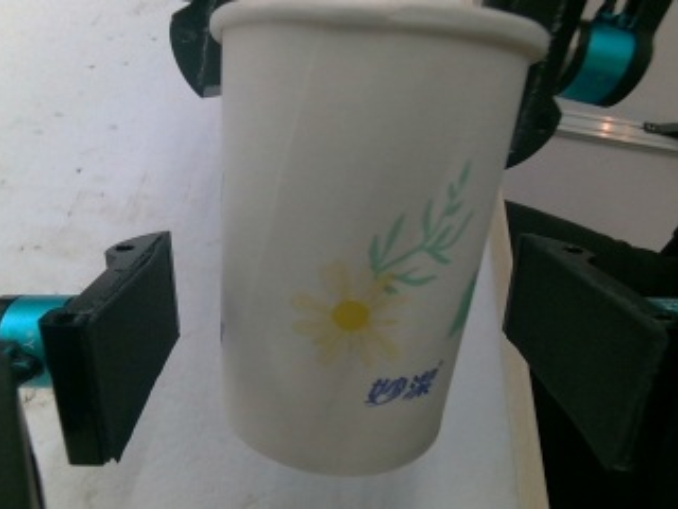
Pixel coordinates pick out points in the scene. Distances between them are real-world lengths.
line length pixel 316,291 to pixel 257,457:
10.5 centimeters
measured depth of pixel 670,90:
114.4 centimeters
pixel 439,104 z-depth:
6.7 centimeters
